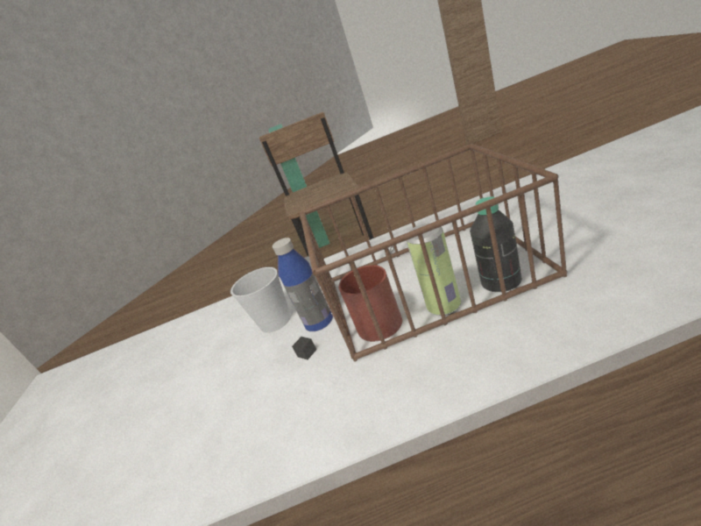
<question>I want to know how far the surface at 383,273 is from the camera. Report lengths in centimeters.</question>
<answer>60.1</answer>
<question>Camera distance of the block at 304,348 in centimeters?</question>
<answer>61.0</answer>
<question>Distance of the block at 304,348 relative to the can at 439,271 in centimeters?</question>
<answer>23.3</answer>
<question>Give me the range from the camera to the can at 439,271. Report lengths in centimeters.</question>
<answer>55.9</answer>
